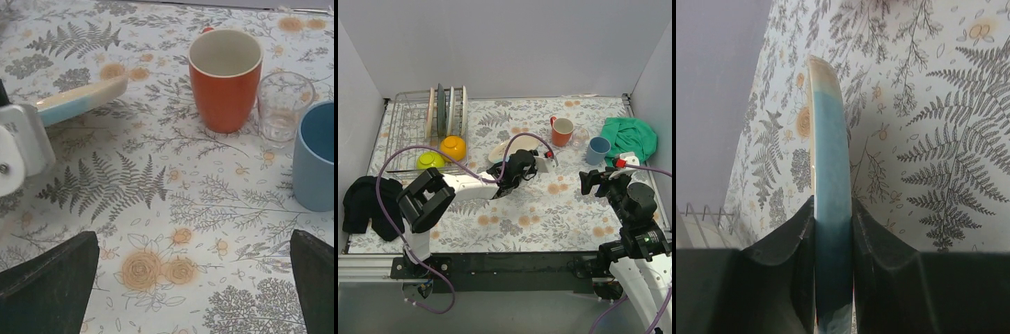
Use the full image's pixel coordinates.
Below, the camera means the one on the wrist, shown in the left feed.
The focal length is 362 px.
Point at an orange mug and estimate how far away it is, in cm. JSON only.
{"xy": [225, 79], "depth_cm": 36.9}
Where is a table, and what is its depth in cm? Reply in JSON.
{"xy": [192, 239], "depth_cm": 38.8}
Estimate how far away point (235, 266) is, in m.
0.369
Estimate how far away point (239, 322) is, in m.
0.341
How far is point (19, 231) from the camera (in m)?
0.406
